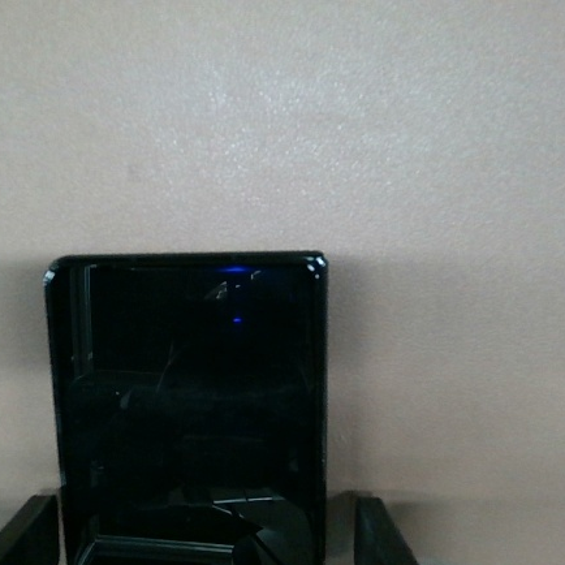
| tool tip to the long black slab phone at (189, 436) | 4.8 centimetres |
